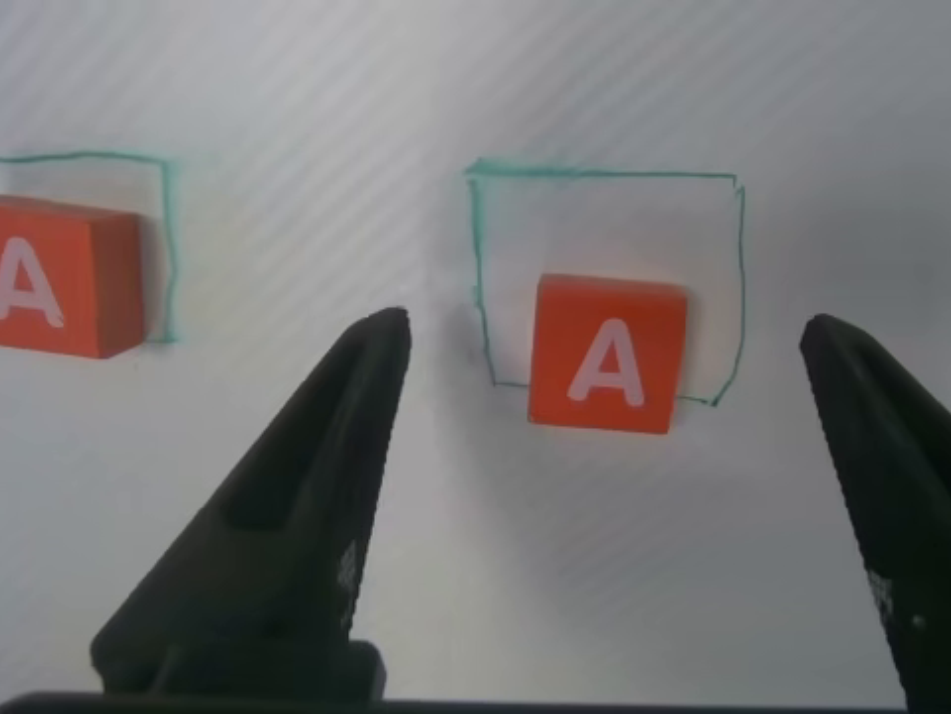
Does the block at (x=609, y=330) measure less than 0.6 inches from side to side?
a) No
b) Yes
a)
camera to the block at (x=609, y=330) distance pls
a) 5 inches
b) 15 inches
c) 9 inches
a)
